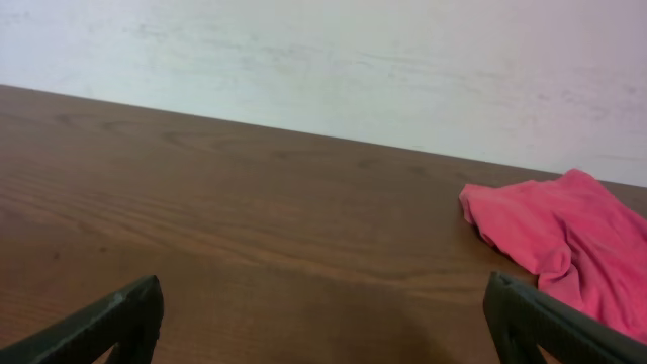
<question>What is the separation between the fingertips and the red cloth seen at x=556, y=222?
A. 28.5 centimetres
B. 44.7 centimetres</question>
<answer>B. 44.7 centimetres</answer>
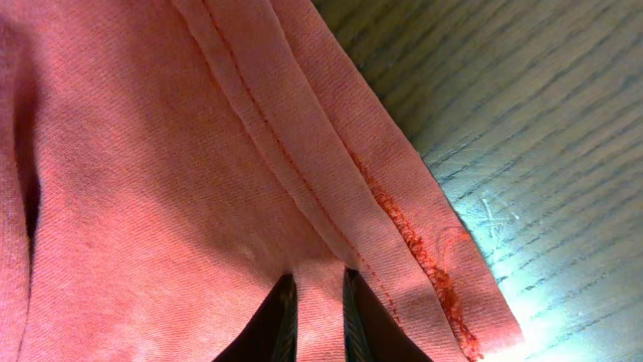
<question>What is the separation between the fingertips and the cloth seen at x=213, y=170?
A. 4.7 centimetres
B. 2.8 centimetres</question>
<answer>A. 4.7 centimetres</answer>
